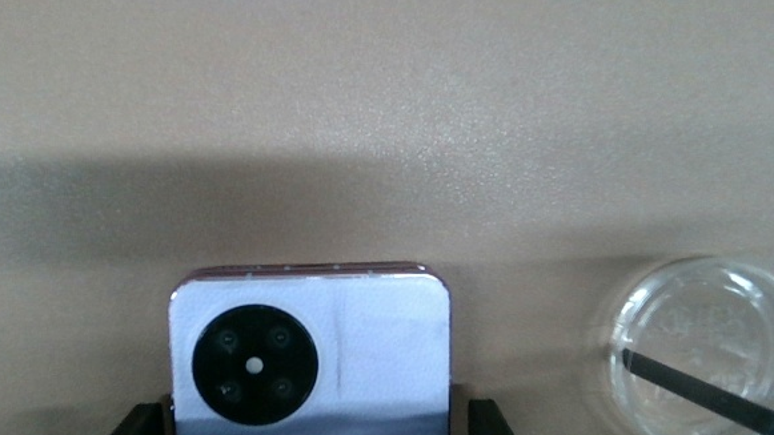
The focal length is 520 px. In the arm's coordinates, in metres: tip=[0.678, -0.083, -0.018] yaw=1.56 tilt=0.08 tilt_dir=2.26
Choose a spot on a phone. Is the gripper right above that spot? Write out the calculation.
Phone: pixel (313, 370)
Going straight down, the gripper lands at: (317, 410)
Gap right in the picture ≈ -0.001 m
Gap up in the picture ≈ 0.023 m
Picture right, in the arm's axes = (cos(yaw), sin(yaw)) = (cos(1.56), sin(1.56)) = (0.011, 1.000)
Picture up, in the arm's axes = (-sin(yaw), cos(yaw)) = (-1.000, 0.011)
Move = gap right × picture right + gap up × picture up = -0.001 × (0.011, 1.000) + 0.023 × (-1.000, 0.011) = (-0.023, -0.001) m
Goal = tip + move = (0.678, -0.083) + (-0.023, -0.001) = (0.655, -0.084) m
Length of the move = √((-0.023)² + (-0.001)²) = 0.023 m
Lined up (within 0.02 m)? 0.023 ≥ 0.02, so no
